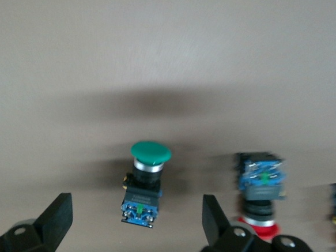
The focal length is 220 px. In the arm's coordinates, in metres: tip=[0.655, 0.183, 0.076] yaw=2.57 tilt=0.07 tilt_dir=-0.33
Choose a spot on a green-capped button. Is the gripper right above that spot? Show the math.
Green-capped button: pixel (144, 178)
Where the gripper would land: (145, 175)
Offset right in the picture ≈ -0.002 m
Offset up in the picture ≈ -0.005 m
Picture right, in the arm's axes = (cos(yaw), sin(yaw)) = (cos(2.57), sin(2.57)) = (-0.841, 0.541)
Picture up, in the arm's axes = (-sin(yaw), cos(yaw)) = (-0.541, -0.841)
Move = offset right · picture right + offset up · picture up = -0.002 · (-0.841, 0.541) + (-0.005) · (-0.541, -0.841) = (0.004, 0.003) m
Target = tip + move = (0.655, 0.183) + (0.004, 0.003) = (0.659, 0.186) m
Distance to move = √(0.004² + 0.003²) = 0.005 m
Lined up (within 0.02 m)? 0.005 < 0.02, so yes
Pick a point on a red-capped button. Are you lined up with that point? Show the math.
Red-capped button: pixel (261, 195)
Where the gripper would land: (145, 175)
Offset right in the picture ≈ 0.110 m
Offset up in the picture ≈ -0.019 m
Picture right, in the arm's axes = (cos(yaw), sin(yaw)) = (cos(2.57), sin(2.57)) = (-0.841, 0.541)
Picture up, in the arm's axes = (-sin(yaw), cos(yaw)) = (-0.541, -0.841)
Move = offset right · picture right + offset up · picture up = 0.110 · (-0.841, 0.541) + (-0.019) · (-0.541, -0.841) = (-0.082, 0.075) m
Target = tip + move = (0.655, 0.183) + (-0.082, 0.075) = (0.573, 0.258) m
Distance to move = √((-0.082)² + 0.075²) = 0.111 m
Lined up (within 0.02 m)? 0.111 ≥ 0.02, so no
